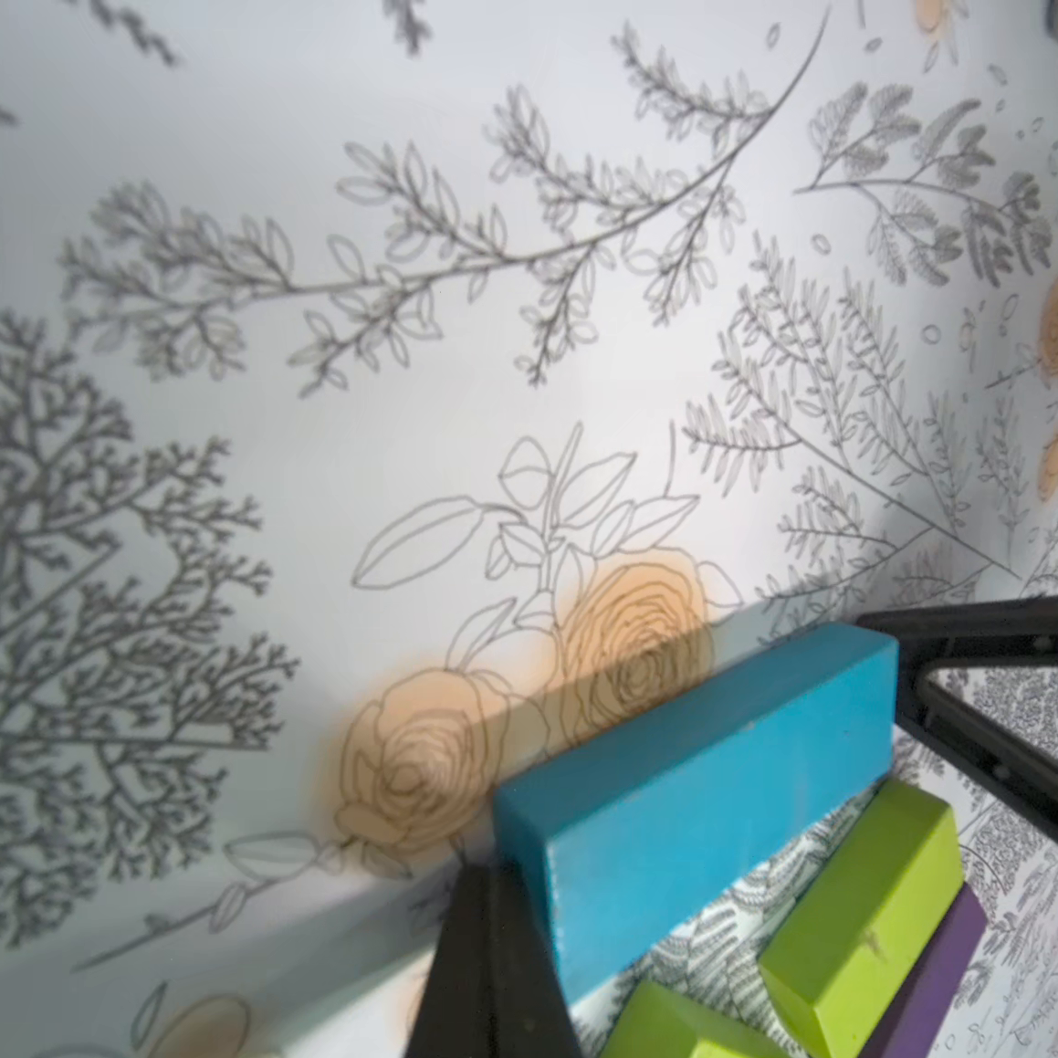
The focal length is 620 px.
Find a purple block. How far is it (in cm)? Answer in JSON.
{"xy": [894, 1055], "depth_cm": 15.6}
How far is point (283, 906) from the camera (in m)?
0.08
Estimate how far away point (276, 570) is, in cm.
7.4
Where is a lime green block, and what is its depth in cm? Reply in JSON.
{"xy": [845, 948], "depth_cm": 13.6}
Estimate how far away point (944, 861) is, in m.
0.15
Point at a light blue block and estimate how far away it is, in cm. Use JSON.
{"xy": [632, 827], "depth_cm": 9.2}
